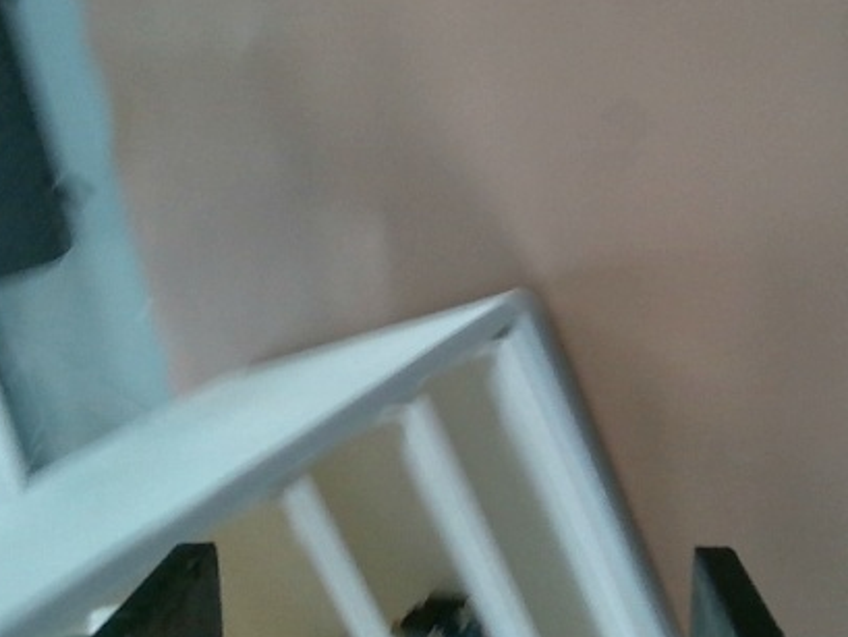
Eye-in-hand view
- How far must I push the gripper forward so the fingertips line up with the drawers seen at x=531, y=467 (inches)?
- Still 10.4 in.
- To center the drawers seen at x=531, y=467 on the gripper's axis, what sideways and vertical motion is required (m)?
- Go 0.024 m right and 0.058 m down.
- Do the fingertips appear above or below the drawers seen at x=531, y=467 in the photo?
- The fingertips appear below the drawers seen at x=531, y=467 in the photo.
